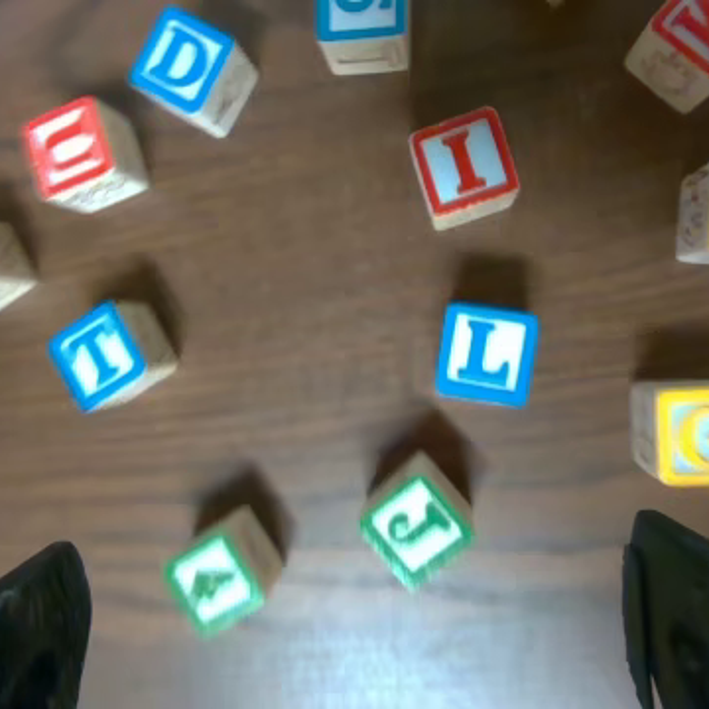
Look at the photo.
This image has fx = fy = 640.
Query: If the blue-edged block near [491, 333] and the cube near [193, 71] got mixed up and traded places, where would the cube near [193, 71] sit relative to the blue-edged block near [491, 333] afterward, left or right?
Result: Right.
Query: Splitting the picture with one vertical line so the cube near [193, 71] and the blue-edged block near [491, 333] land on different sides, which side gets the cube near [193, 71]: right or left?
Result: Left.
